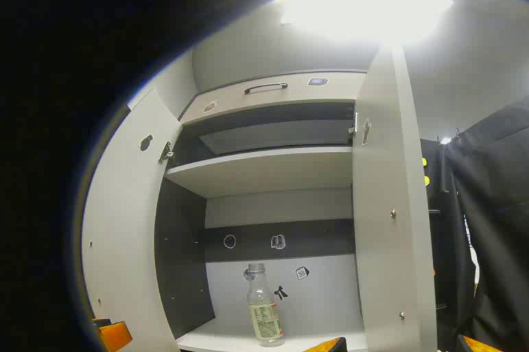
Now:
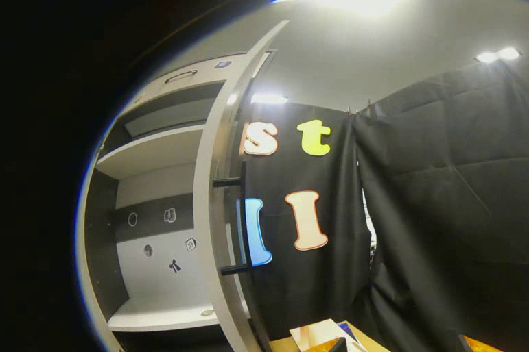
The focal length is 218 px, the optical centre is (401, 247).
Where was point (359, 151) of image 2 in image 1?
[458, 181]
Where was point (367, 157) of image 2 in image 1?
[468, 188]
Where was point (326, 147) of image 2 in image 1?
[426, 179]
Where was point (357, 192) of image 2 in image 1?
[460, 224]
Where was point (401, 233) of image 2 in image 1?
[508, 264]
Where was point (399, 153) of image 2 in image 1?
[503, 183]
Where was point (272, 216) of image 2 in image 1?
hidden
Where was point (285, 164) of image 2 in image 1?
hidden
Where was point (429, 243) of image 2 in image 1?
out of view
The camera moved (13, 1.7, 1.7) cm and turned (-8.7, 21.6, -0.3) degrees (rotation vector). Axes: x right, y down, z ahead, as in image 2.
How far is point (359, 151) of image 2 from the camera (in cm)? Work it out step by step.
Same point in image 1: (458, 181)
Lens distortion: too large to triangulate
Depth: about 116.9 cm
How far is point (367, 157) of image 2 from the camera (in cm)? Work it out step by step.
Same point in image 1: (468, 188)
Lens distortion: too large to triangulate
Depth: about 112.5 cm
